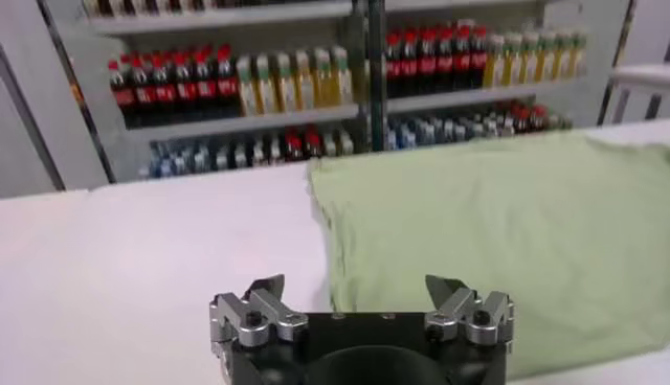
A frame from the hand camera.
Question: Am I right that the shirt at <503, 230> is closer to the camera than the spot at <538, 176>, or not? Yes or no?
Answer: Yes

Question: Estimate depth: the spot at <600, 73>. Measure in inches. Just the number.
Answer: 53.9

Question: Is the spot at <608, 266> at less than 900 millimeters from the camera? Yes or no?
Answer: Yes

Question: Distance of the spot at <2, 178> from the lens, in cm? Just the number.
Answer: 178.0

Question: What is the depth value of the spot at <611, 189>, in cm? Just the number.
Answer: 49.7

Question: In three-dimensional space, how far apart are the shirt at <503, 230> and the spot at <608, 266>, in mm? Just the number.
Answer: 109

